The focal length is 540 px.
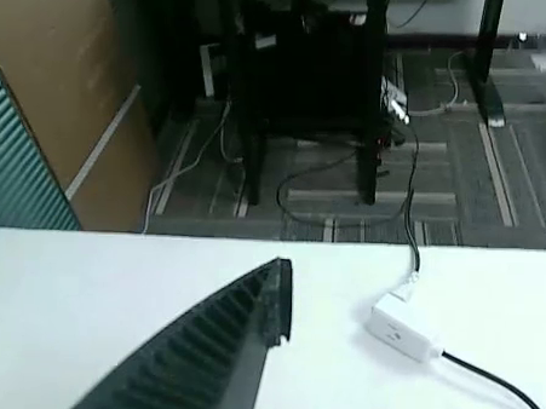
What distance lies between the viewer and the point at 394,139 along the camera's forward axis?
5.333ft

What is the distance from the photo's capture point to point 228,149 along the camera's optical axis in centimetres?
168.7

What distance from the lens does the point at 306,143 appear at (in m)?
1.665

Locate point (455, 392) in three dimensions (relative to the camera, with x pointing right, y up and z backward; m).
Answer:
(0.124, -0.127, -0.364)

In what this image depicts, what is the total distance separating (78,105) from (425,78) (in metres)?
1.138

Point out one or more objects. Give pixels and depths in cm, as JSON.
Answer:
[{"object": "black lead", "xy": [493, 379], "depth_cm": 35.9}, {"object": "small white connector block", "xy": [398, 329], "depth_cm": 37.6}]

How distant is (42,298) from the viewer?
0.468 meters

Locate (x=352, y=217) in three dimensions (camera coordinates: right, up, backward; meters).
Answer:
(0.211, -0.034, -1.427)

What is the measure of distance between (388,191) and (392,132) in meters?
0.260

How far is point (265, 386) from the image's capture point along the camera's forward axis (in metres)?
0.387

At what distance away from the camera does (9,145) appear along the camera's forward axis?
42.64 inches

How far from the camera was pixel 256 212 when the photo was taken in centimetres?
148.4

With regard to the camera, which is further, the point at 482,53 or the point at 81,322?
the point at 482,53

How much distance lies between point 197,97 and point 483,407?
1.685 metres

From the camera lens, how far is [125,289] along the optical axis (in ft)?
1.520

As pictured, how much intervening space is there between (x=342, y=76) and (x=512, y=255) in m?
1.213

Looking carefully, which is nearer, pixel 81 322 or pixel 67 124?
pixel 81 322

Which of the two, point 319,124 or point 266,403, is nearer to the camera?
point 266,403
